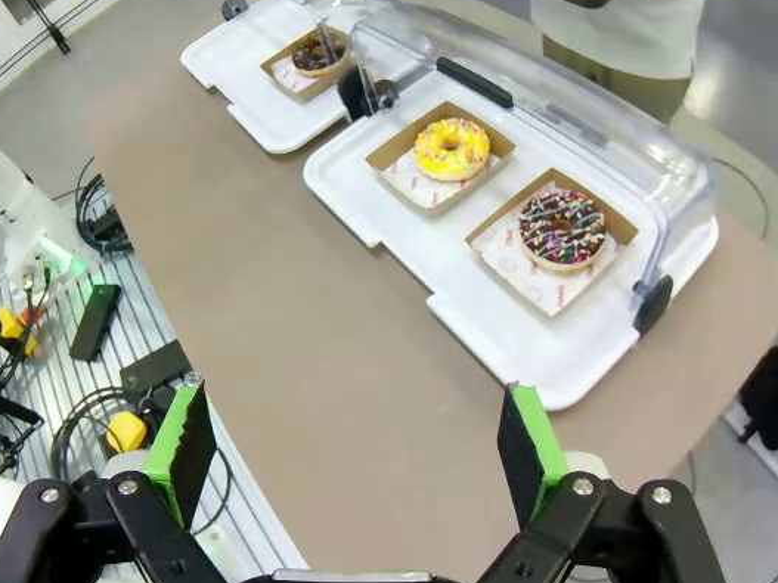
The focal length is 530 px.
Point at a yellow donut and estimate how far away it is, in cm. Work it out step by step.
Location: (453, 145)
Endpoints: (415, 149), (489, 149)
Apparent size = 489 - 415 = 74 px
Physical size ≈ 9.1 cm
Depth = focal length × physical size / apparent size = 530 × 9.1 / 74 = 65.2 cm
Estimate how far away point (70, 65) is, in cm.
328.7
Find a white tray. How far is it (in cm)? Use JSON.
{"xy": [558, 354], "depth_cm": 47.7}
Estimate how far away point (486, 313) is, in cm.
52.5
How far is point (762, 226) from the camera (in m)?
1.293
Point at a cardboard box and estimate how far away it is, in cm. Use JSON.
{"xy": [446, 194], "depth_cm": 61.7}
